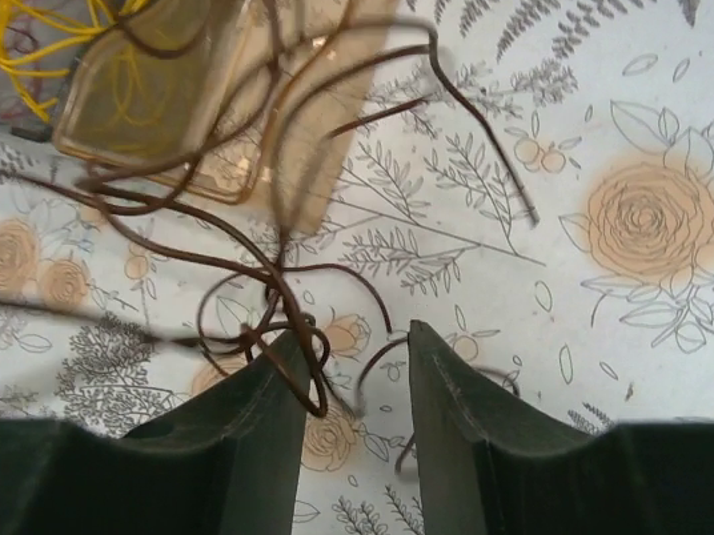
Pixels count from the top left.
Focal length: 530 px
depth from camera for the point at [81, 467]
Measure in mm. Number only.

34

Distance of the point at [31, 180] from camera < 460 mm? Reply YES or NO.

YES.

Estimate depth: the point at [456, 91]. Measure in mm. Number only.

206

Distance, the point at [532, 137] to the point at [31, 180] (mm)? Number only.

243

Please determine how far apart the point at [81, 467] and the point at [136, 152] are. Measure in mm. Number only.

203

What's the camera's distance to the point at [96, 136] (mm)? Number only.

191

How far does the camera sit from the point at [402, 21] (mm)? Number only.

217

Measure how far the point at [96, 136] and the point at [456, 91] are from each other. Measure in mm. Number only.

137

